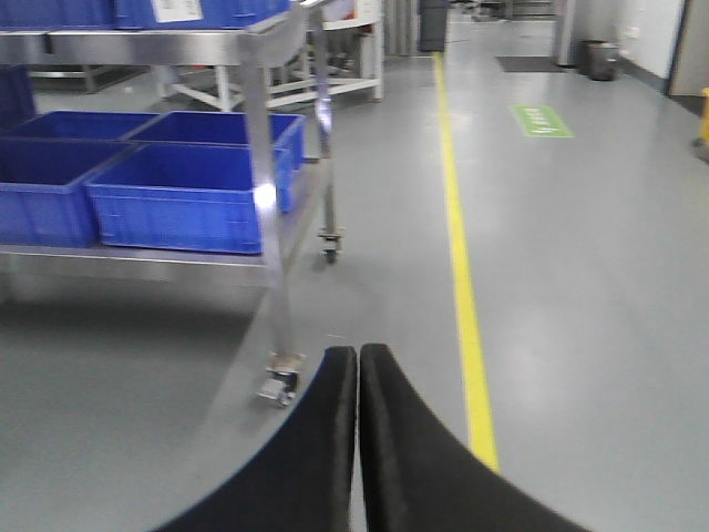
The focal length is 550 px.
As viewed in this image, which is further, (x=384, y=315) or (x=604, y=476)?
(x=384, y=315)

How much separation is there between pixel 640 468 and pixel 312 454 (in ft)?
4.444

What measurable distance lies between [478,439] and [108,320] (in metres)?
1.169

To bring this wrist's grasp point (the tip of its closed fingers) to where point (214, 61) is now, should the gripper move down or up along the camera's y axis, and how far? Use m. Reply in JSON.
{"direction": "up", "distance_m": 0.377}

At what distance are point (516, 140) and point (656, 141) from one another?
78.2 centimetres

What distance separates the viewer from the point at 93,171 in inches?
53.76

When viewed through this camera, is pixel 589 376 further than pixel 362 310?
No

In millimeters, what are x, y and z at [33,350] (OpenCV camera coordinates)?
(-934, 293, 1609)

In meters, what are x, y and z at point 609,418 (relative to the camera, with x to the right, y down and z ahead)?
(0.605, 0.402, 1.324)

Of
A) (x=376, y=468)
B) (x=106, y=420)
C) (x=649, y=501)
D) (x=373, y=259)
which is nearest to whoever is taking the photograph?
(x=376, y=468)

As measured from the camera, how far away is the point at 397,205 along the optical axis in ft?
8.095

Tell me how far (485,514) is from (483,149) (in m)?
3.201

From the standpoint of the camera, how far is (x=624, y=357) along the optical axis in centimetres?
152.1

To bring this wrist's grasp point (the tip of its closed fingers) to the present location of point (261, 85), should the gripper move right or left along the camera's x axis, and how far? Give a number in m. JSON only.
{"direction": "left", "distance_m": 0.178}

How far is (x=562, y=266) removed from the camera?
6.425 feet

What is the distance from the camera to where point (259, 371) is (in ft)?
4.956

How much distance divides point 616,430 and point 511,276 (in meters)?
0.702

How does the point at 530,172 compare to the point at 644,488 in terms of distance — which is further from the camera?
the point at 530,172

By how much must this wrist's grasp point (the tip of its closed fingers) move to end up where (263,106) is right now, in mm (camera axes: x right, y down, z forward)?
(-179, -307, 948)

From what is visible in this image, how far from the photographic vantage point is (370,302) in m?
1.789

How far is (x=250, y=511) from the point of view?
6.1 centimetres

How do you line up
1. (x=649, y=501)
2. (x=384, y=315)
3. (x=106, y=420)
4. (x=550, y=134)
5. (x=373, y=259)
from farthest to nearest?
(x=550, y=134) > (x=373, y=259) > (x=384, y=315) > (x=106, y=420) > (x=649, y=501)

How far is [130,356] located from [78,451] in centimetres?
33.9

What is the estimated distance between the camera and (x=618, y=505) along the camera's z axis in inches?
43.93

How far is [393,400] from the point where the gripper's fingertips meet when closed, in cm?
3.0

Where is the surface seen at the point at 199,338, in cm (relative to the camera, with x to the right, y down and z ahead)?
(-46.4, 26.6, 164.5)

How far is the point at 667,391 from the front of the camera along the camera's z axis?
1400mm
